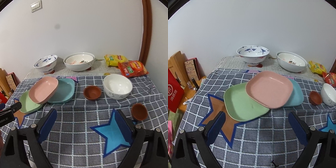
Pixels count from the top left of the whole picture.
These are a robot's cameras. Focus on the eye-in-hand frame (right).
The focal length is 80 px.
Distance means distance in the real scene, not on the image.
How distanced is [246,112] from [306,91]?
280 mm

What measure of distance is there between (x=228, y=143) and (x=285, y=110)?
0.202 metres

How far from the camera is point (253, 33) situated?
0.428 meters

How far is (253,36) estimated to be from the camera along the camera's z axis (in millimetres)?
442

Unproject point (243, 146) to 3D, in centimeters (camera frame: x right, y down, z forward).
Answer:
(-2.7, 16.6, 16.6)

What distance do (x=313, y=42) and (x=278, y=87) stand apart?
0.489m

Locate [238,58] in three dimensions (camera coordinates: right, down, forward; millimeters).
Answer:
(-91, -170, 507)

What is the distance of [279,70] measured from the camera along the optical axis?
413 mm

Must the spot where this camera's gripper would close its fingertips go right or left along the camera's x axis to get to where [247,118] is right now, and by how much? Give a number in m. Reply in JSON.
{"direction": "left", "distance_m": 0.024}

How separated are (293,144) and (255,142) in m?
0.115

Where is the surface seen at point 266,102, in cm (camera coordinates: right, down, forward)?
(4.5, 5.7, 23.7)

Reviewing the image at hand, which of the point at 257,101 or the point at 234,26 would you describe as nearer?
the point at 257,101

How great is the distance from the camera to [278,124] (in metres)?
0.210

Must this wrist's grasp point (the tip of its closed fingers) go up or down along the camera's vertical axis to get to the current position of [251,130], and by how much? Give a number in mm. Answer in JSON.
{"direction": "down", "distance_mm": 89}

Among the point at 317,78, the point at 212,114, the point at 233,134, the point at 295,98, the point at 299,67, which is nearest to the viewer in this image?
the point at 233,134

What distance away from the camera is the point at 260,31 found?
416 millimetres

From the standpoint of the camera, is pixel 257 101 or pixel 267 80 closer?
pixel 257 101

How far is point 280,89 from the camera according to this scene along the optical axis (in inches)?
10.25

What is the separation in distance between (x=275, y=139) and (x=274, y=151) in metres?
0.040

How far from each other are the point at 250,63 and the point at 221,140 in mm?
359

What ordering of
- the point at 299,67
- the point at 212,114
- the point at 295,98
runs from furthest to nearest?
1. the point at 299,67
2. the point at 295,98
3. the point at 212,114

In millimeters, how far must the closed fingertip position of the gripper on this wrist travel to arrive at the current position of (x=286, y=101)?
116

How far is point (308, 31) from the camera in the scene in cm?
34.8

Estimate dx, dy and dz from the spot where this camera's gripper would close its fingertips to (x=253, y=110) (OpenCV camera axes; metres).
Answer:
(-0.005, 0.042, 0.120)

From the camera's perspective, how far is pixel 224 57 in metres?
0.526

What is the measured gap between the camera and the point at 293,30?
375 millimetres

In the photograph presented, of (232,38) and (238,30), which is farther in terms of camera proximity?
(232,38)
